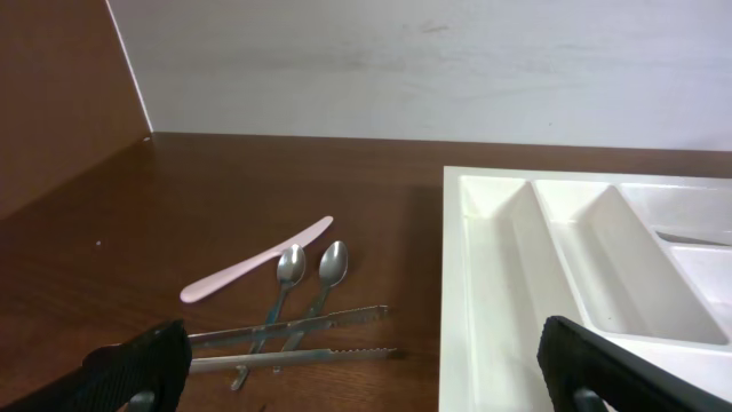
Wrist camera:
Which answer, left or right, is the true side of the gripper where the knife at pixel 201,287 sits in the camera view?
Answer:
left
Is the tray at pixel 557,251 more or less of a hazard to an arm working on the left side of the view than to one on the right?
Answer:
less
